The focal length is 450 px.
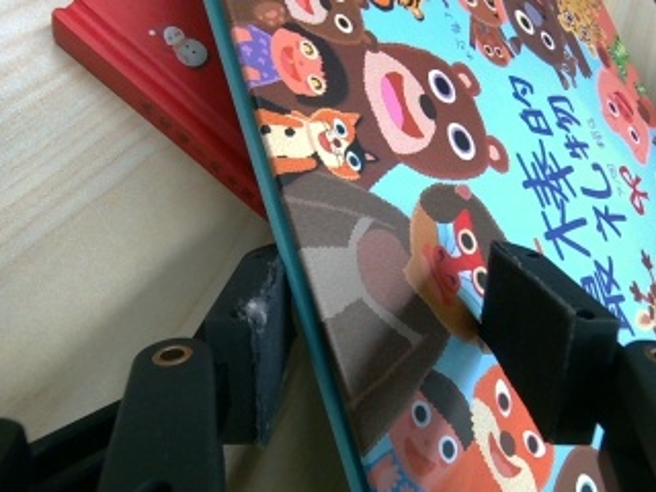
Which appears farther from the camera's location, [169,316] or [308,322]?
[169,316]

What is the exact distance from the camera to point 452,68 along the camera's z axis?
0.150 metres

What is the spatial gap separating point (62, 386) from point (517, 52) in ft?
0.639

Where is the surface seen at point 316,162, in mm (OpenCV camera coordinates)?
(-2, -17, 93)

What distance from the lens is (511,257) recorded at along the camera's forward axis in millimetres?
88

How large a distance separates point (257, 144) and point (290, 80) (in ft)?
0.057

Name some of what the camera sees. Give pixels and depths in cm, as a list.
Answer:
- red book (152, 70): 12.3 cm

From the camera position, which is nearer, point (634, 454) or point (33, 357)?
point (634, 454)

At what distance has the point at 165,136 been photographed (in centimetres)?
13.0

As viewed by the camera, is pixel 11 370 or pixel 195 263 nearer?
pixel 11 370

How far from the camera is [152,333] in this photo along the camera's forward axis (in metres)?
0.115

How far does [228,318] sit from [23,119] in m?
0.087

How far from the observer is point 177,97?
0.409 ft

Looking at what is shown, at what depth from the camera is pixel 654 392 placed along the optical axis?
0.057m

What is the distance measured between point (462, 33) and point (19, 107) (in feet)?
0.469

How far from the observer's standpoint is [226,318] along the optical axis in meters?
0.069

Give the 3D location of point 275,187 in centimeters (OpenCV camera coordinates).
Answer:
(-1.0, -1.2, 8.9)

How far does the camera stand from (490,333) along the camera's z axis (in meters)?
0.096
